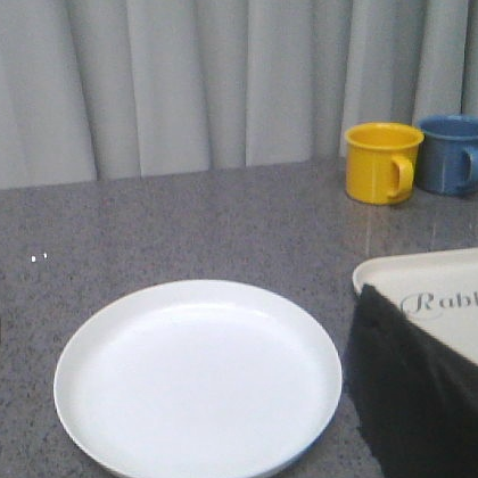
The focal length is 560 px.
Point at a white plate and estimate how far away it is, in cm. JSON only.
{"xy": [196, 386], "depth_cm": 38.1}
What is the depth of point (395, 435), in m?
0.089
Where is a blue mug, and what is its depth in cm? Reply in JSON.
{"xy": [456, 145], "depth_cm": 56.7}
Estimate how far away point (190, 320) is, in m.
0.439
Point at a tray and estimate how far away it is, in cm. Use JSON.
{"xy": [471, 297], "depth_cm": 43.3}
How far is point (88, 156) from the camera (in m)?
0.698
